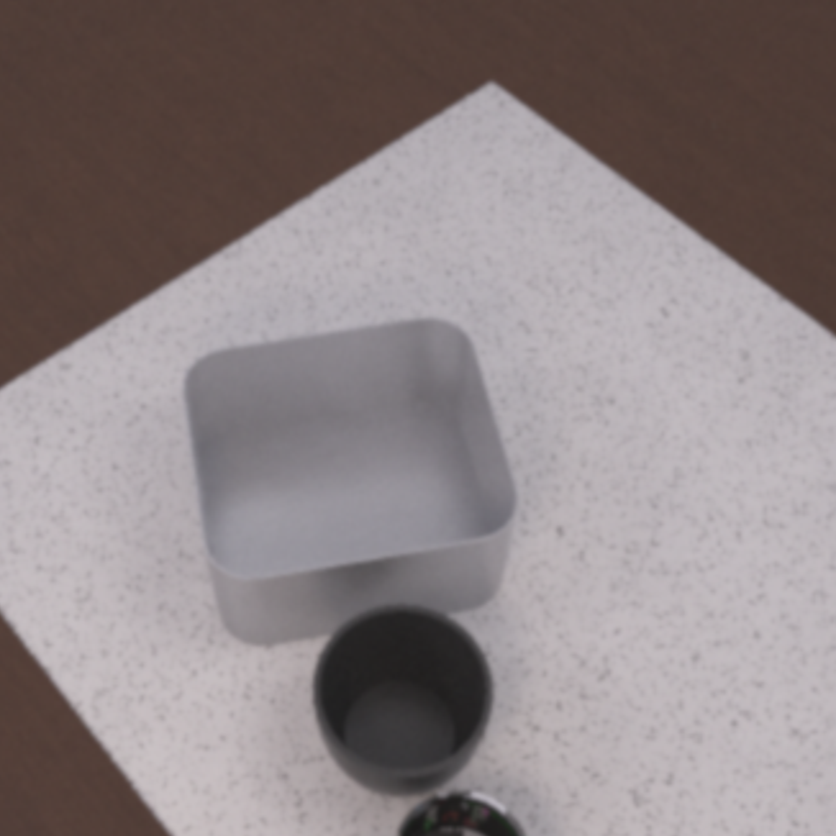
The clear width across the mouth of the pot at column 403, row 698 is 11.6 centimetres.
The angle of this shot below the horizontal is 56 deg.
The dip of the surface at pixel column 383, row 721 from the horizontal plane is 0 deg.
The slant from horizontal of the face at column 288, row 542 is 0 deg.
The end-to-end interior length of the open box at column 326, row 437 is 23.0 centimetres.
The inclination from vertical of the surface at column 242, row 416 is 2 deg.
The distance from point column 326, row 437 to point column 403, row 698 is 24.6 centimetres.
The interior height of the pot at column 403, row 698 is 9.3 centimetres.
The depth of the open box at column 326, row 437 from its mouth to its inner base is 11.8 centimetres.
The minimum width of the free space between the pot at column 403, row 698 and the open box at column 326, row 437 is 2.6 centimetres.
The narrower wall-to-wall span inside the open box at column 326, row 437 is 20.2 centimetres.
